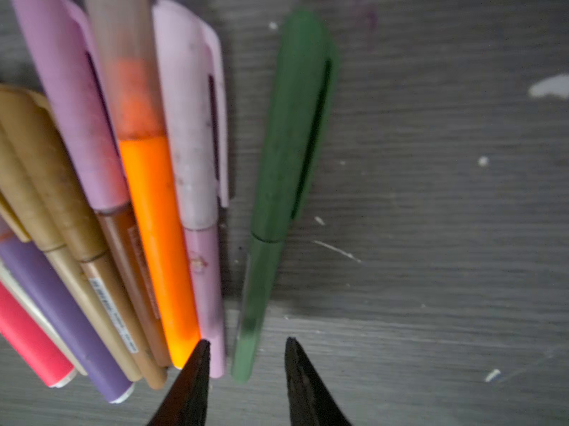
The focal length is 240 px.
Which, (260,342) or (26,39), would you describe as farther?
(260,342)

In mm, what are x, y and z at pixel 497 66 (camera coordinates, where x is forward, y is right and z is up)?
(75, 57, 37)

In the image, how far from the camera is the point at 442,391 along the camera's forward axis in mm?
131

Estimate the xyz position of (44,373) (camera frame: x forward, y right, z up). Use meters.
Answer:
(0.108, -0.127, -0.080)

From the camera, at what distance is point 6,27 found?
6.3 centimetres

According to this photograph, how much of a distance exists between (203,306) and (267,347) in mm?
44

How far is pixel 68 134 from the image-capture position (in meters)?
0.065

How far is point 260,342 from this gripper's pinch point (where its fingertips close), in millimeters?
26

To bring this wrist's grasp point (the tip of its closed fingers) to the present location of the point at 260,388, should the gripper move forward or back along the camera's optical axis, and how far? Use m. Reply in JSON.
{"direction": "forward", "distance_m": 0.039}

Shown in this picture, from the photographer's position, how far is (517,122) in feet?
0.265

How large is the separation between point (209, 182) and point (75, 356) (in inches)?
4.53

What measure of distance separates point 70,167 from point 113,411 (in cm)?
16.3

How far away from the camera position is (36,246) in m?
0.082

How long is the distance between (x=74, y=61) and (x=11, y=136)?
3.4 centimetres

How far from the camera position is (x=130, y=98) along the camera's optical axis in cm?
6.2

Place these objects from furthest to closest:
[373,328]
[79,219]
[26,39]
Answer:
[373,328], [79,219], [26,39]

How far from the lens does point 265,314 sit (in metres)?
0.110

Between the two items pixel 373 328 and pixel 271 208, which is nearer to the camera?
pixel 271 208

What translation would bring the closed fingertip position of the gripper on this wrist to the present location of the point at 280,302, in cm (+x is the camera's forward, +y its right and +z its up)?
(1.5, 1.2, 1.4)

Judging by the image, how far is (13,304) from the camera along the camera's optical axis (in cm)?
9.4

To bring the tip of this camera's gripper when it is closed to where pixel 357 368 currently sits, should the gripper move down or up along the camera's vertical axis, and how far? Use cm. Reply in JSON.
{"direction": "down", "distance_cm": 2.1}

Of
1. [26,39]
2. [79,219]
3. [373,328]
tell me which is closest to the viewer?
[26,39]

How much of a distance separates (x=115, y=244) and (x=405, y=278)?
0.373 ft

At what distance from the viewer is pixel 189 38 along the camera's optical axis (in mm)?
59

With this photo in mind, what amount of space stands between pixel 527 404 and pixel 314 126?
16.5 centimetres

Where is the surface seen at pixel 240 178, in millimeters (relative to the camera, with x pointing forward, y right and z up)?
(84, -16, 12)
